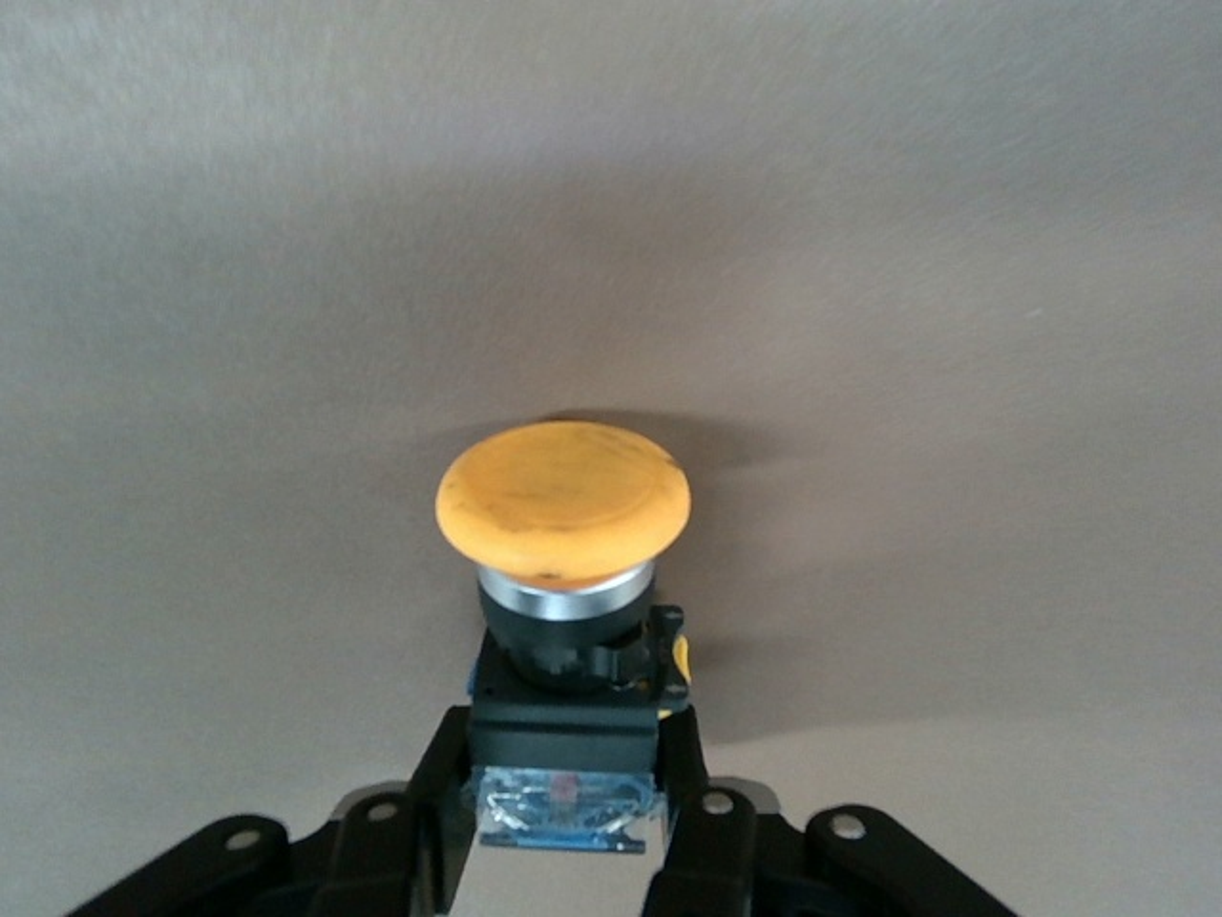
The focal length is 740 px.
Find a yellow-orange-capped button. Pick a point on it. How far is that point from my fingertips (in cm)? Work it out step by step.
Where the fingertips would meet: pixel (570, 746), depth ≈ 16.4 cm
Yellow-orange-capped button: pixel (558, 505), depth ≈ 11.3 cm
Forward = object depth − fingertip depth = 11.3 − 16.4 = -5.1 cm
Right of the fingertips ≈ 0.1 cm
Down from the fingertips ≈ -5.6 cm
Distance = √(forward² + right² + down²) = √((-5.1)² + 0.1² + (-5.6)²) = 7.6 cm
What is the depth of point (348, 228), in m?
0.120
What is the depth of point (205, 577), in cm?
15.3
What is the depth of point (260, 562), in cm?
15.1
